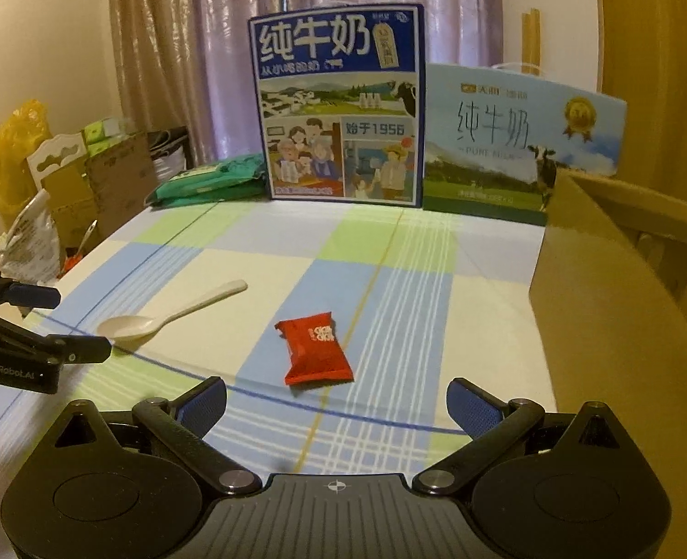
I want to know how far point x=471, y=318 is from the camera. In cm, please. Seen from the camera, point x=471, y=318 lies at a depth of 28.2 centimetres.
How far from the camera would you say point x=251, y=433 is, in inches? Point x=251, y=433 sits 8.0 inches from the camera.
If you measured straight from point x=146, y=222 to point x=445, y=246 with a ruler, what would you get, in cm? A string stretched from point x=146, y=222 to point x=445, y=246 would measure 44.9 centimetres.
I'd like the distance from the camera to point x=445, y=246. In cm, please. The distance from the camera to point x=445, y=246 is 37.7 centimetres.
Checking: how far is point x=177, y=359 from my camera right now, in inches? From the lens, point x=177, y=359 is about 10.1 inches away.
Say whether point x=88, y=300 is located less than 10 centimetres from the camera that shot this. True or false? False
